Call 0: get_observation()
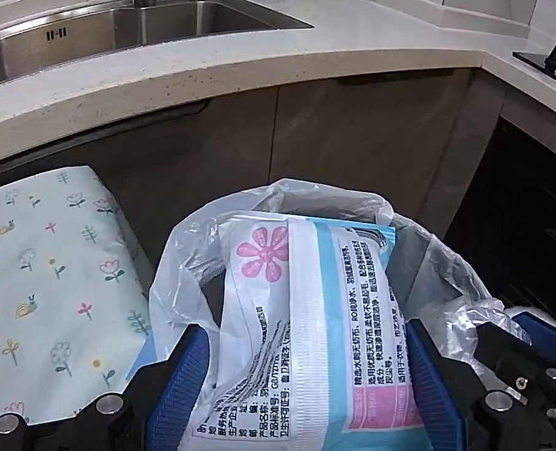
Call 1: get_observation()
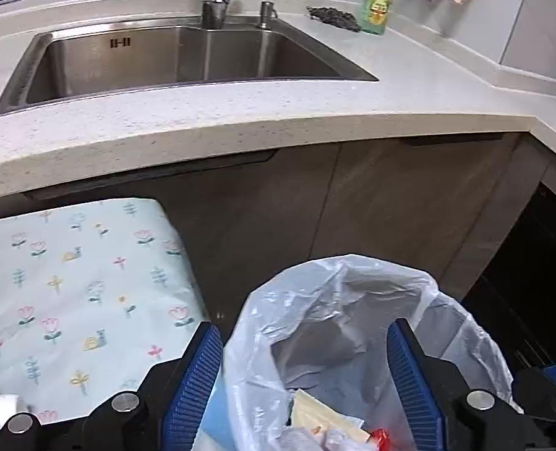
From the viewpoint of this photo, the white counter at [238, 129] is 40.5 cm away.
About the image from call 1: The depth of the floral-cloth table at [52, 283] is 28.8 cm.
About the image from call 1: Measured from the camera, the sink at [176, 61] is 78.0 cm away.
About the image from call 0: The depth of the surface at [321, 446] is 9.2 cm.
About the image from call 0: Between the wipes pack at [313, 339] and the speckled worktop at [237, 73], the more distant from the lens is the speckled worktop.
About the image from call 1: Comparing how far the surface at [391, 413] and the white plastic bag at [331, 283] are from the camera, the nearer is the white plastic bag at [331, 283].
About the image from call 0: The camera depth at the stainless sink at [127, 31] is 70.6 cm.
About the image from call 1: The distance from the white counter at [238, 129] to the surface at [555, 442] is 39.3 cm.
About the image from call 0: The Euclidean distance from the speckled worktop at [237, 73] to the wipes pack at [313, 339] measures 37.6 cm.
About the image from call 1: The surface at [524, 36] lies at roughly 68.5 cm from the camera.
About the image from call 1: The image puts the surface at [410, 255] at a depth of 84.4 cm.
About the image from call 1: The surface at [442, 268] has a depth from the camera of 100.3 cm.
